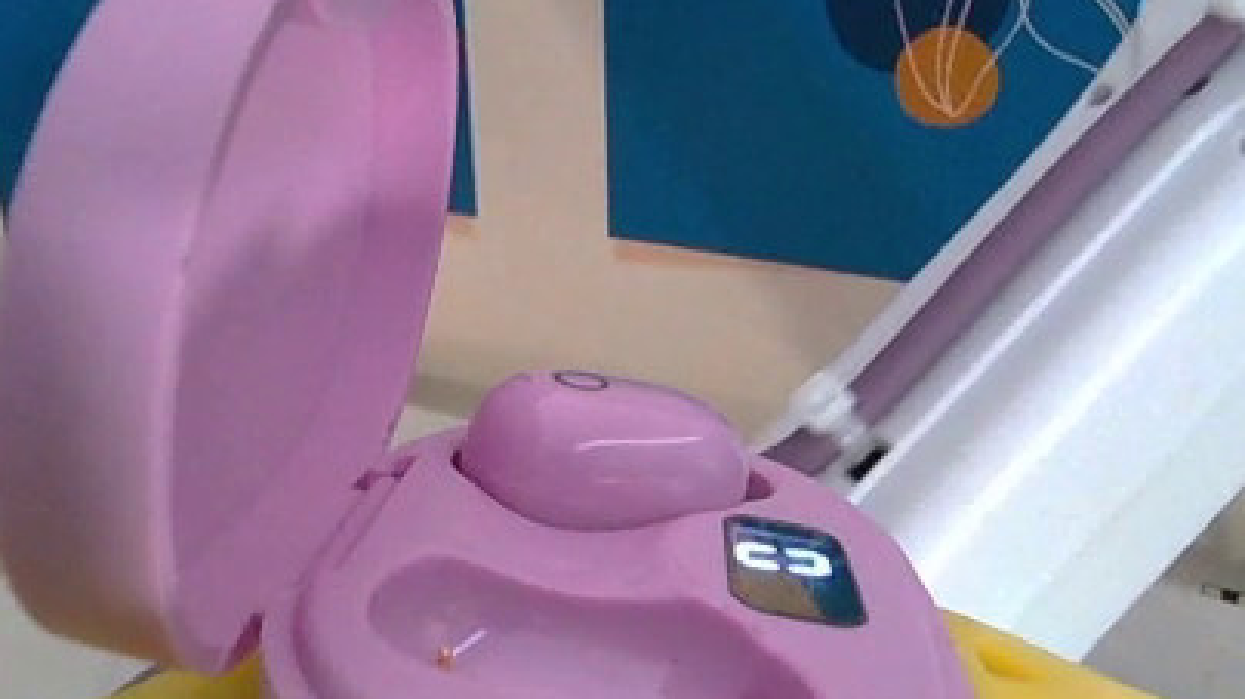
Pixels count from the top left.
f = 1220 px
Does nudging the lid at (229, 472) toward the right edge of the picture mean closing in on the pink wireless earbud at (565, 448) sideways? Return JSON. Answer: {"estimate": "yes"}
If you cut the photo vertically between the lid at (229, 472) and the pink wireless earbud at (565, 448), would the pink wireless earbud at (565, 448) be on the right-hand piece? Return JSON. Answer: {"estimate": "yes"}
